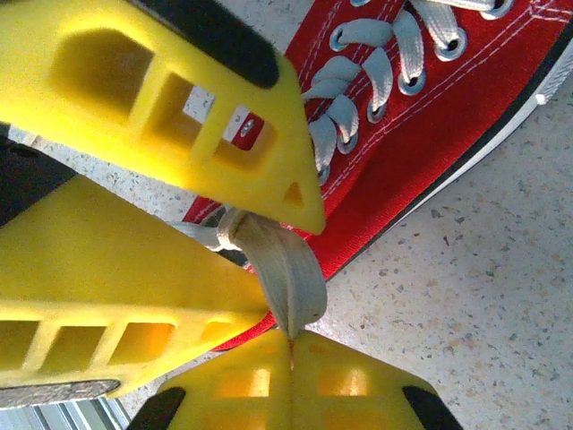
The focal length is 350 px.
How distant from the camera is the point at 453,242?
0.481 feet

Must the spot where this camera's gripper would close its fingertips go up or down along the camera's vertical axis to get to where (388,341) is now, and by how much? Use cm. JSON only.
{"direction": "down", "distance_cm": 2.2}

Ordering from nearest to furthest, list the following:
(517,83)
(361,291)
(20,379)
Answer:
(20,379), (517,83), (361,291)

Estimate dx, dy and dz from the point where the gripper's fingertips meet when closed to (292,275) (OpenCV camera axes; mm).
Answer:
(0, -22, -12)

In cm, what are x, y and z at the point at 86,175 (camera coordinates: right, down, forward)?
(-13.8, -3.0, 23.9)

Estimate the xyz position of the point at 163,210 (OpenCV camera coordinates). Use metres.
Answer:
(-0.075, -0.005, 0.212)

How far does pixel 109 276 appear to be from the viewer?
6.7 cm

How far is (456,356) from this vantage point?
148 mm

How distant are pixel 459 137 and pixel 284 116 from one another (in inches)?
3.22

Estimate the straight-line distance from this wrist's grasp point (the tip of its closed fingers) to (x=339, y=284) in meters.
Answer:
0.078

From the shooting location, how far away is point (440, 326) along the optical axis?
15.0 cm

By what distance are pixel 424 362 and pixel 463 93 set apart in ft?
0.365

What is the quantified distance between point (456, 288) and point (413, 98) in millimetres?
81

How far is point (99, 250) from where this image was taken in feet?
0.232

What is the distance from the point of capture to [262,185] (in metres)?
0.064

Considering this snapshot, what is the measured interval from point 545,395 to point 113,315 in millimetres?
159

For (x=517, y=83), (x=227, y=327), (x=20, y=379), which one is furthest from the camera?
(x=517, y=83)

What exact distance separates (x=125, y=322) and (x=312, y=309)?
4.0 cm

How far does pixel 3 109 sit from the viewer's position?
42 mm

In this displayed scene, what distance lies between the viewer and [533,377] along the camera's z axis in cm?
13.7

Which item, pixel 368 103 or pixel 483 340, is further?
pixel 483 340

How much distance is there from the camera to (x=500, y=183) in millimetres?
138

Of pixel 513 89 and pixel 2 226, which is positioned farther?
pixel 513 89

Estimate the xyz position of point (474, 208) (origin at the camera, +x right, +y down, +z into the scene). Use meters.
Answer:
(0.076, -0.004, 0.143)

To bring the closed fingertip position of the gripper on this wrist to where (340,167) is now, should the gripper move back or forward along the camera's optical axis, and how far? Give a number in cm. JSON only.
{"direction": "forward", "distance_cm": 1.9}

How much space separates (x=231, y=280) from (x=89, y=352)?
0.035 metres

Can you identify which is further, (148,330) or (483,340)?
(483,340)
